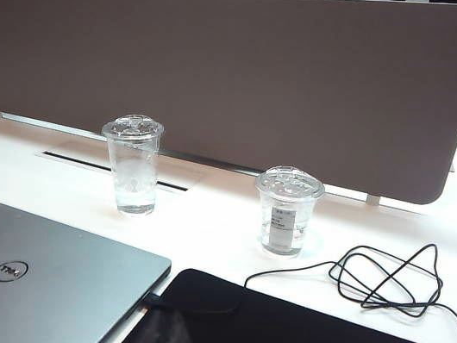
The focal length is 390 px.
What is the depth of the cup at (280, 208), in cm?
56.2
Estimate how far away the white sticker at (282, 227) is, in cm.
52.0
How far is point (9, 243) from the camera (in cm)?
53.0
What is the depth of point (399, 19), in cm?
58.7
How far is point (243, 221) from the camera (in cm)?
65.2
